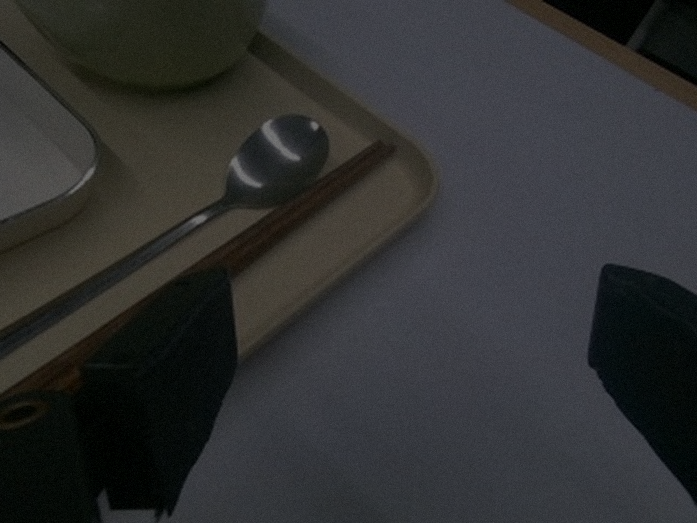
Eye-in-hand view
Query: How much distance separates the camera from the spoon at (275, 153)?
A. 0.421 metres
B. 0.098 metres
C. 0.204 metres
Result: C. 0.204 metres
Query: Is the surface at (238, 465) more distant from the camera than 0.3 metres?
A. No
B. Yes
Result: A. No
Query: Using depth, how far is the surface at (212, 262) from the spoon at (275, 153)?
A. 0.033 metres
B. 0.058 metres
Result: B. 0.058 metres
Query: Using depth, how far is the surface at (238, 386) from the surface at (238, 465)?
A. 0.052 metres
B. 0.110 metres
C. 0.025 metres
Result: C. 0.025 metres
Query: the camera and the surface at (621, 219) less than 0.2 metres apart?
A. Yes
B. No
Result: B. No
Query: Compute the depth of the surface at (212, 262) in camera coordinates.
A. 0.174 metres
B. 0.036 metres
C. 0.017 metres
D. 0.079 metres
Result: A. 0.174 metres
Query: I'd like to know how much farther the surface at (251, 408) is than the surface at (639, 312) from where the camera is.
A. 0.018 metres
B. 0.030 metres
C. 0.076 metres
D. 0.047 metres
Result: C. 0.076 metres
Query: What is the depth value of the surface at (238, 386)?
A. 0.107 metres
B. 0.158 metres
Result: B. 0.158 metres
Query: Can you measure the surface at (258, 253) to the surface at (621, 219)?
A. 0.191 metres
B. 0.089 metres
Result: A. 0.191 metres
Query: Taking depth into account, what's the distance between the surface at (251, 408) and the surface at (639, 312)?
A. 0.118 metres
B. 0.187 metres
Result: A. 0.118 metres
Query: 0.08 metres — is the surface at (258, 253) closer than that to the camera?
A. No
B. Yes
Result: A. No
